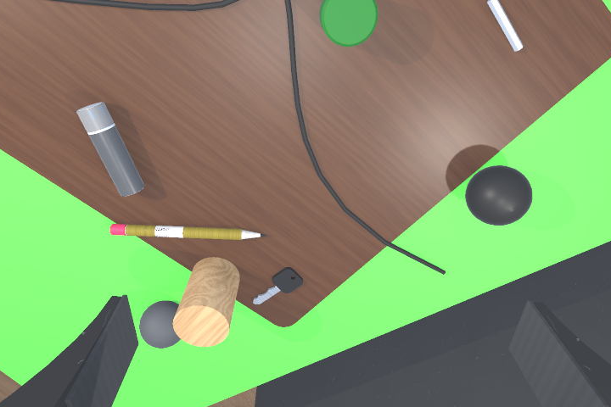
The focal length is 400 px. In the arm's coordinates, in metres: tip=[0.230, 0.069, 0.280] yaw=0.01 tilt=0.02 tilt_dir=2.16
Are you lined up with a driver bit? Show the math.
Driver bit: pixel (505, 25)
Going straight down, the gripper lands at: (310, 118)
Offset right in the picture: about 0.118 m
Offset up in the picture: about 0.063 m
Picture right, in the arm's axes = (cos(yaw), sin(yaw)) = (cos(0.01), sin(0.01)) = (1.000, 0.010)
Picture up, in the arm's axes = (-sin(yaw), cos(yaw)) = (-0.010, 1.000)
Move = offset right * picture right + offset up * picture up = 0.118 * (1.000, 0.010) + 0.063 * (-0.010, 1.000) = (0.117, 0.064) m
New position = tip + move = (0.230, 0.069) + (0.117, 0.064) = (0.347, 0.133) m
Distance to move = sqrt(0.117^2 + 0.064^2) = 0.133 m
Lined up (within 0.02 m)? 0.133 >= 0.02, so no
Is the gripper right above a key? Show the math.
Key: pixel (281, 284)
Going straight down, the gripper lands at: (310, 118)
Offset right in the picture: about -0.020 m
Offset up in the picture: about -0.146 m
Picture right, in the arm's axes = (cos(yaw), sin(yaw)) = (cos(0.01), sin(0.01)) = (1.000, 0.010)
Picture up, in the arm's axes = (-sin(yaw), cos(yaw)) = (-0.010, 1.000)
Move = offset right * picture right + offset up * picture up = -0.020 * (1.000, 0.010) + (-0.146) * (-0.010, 1.000) = (-0.019, -0.146) m
New position = tip + move = (0.230, 0.069) + (-0.019, -0.146) = (0.211, -0.077) m
Distance to move = sqrt((-0.019)^2 + (-0.146)^2) = 0.147 m
Lined up (within 0.02 m)? 0.147 >= 0.02, so no
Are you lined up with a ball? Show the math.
Ball: pixel (498, 195)
Going straight down, the gripper lands at: (310, 118)
Offset right in the picture: about 0.125 m
Offset up in the picture: about -0.038 m
Picture right, in the arm's axes = (cos(yaw), sin(yaw)) = (cos(0.01), sin(0.01)) = (1.000, 0.010)
Picture up, in the arm's axes = (-sin(yaw), cos(yaw)) = (-0.010, 1.000)
Move = offset right * picture right + offset up * picture up = 0.125 * (1.000, 0.010) + (-0.038) * (-0.010, 1.000) = (0.125, -0.037) m
New position = tip + move = (0.230, 0.069) + (0.125, -0.037) = (0.355, 0.032) m
Distance to move = sqrt(0.125^2 + (-0.037)^2) = 0.130 m
Lined up (within 0.02 m)? 0.130 >= 0.02, so no
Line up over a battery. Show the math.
Battery: pixel (111, 148)
Going straight down, the gripper lands at: (310, 118)
Offset right in the picture: about -0.136 m
Offset up in the picture: about -0.020 m
Picture right, in the arm's axes = (cos(yaw), sin(yaw)) = (cos(0.01), sin(0.01)) = (1.000, 0.010)
Picture up, in the arm's axes = (-sin(yaw), cos(yaw)) = (-0.010, 1.000)
Move = offset right * picture right + offset up * picture up = -0.136 * (1.000, 0.010) + (-0.020) * (-0.010, 1.000) = (-0.136, -0.021) m
New position = tip + move = (0.230, 0.069) + (-0.136, -0.021) = (0.094, 0.048) m
Distance to move = sqrt((-0.136)^2 + (-0.021)^2) = 0.138 m
Lined up before the move (within 0.02 m)? 0.138 >= 0.02, so no
